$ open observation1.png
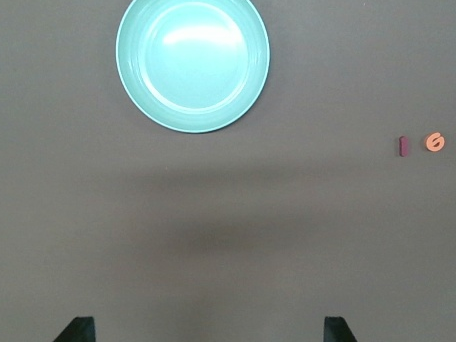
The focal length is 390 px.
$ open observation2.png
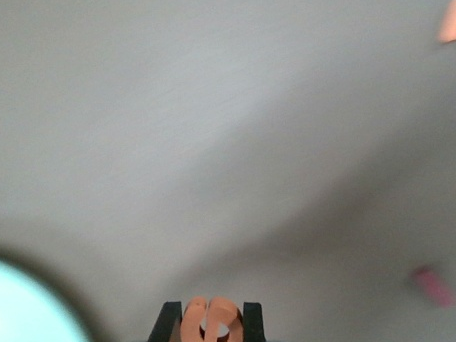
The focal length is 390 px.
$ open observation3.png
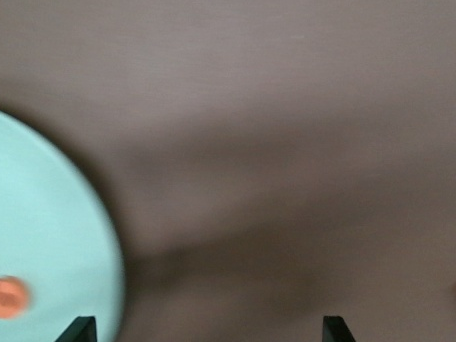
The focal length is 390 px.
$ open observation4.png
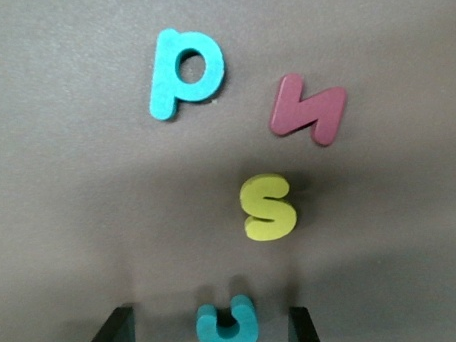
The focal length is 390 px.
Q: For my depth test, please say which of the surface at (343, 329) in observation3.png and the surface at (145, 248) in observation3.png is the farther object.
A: surface at (145, 248) in observation3.png
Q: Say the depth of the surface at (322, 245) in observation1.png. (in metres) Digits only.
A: 0.582
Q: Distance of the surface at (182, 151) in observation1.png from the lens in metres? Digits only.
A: 0.552
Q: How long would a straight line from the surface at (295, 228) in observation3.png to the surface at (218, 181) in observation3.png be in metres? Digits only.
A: 0.055
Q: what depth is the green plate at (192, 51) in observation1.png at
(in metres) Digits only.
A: 0.519
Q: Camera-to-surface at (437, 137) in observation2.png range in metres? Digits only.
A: 0.230
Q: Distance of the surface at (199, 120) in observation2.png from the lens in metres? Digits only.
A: 0.241
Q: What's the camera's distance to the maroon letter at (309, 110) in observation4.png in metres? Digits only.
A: 0.140
